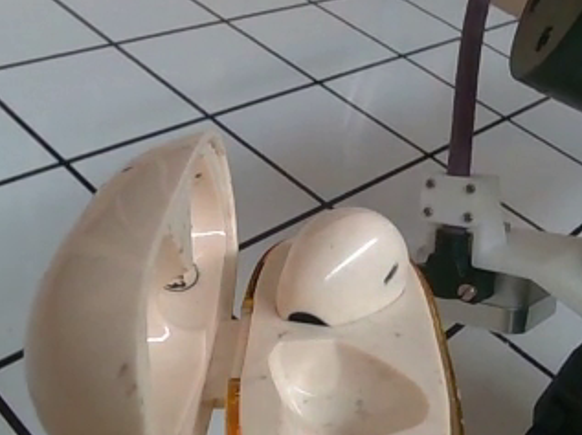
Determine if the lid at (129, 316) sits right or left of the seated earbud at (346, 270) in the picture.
left
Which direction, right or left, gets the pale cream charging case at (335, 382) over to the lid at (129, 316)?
left
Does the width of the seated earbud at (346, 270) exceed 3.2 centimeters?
no
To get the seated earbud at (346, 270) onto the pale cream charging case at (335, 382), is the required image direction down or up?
down
